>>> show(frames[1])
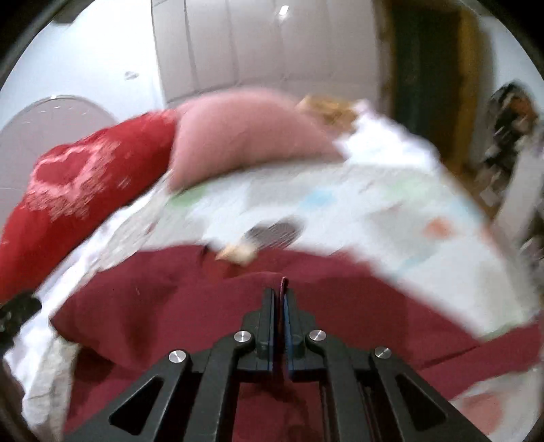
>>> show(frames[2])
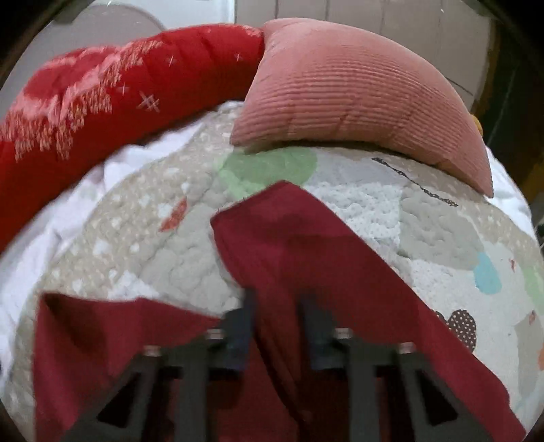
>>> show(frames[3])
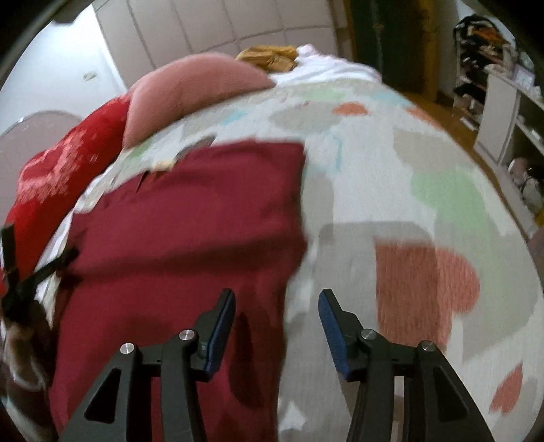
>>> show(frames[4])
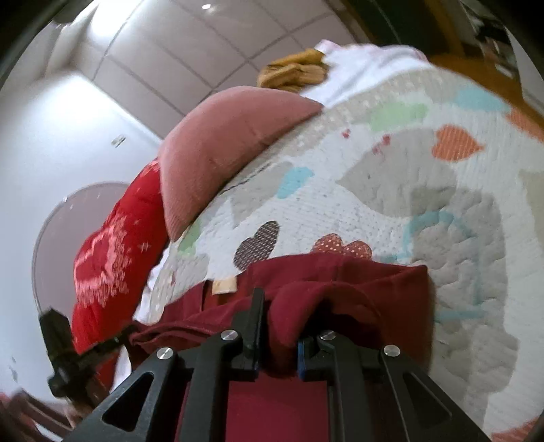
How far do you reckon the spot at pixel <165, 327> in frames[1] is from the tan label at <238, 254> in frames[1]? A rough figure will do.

121 millimeters

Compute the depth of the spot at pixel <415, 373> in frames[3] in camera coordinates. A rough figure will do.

54 millimeters

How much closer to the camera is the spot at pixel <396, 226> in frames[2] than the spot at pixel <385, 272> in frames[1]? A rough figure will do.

66 millimeters

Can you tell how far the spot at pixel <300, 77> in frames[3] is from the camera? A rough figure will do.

474 millimeters

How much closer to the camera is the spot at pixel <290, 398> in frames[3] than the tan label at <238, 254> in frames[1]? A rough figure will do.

150 millimeters

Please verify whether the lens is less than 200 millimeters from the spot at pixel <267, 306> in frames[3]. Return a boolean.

true

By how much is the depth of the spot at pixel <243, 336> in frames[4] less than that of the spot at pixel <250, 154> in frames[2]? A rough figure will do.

103 millimeters

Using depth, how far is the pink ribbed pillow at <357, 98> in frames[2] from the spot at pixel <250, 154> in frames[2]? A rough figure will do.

114 millimeters

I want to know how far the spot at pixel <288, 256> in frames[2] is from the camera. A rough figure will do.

127 millimeters

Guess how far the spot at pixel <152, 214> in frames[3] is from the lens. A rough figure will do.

193 millimeters

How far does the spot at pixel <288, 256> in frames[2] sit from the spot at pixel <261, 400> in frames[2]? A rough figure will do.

84 millimeters

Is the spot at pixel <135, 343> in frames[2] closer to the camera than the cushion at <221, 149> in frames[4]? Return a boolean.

true

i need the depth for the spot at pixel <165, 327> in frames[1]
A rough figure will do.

177 millimeters

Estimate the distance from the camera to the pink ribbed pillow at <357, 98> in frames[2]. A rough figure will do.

147 millimeters

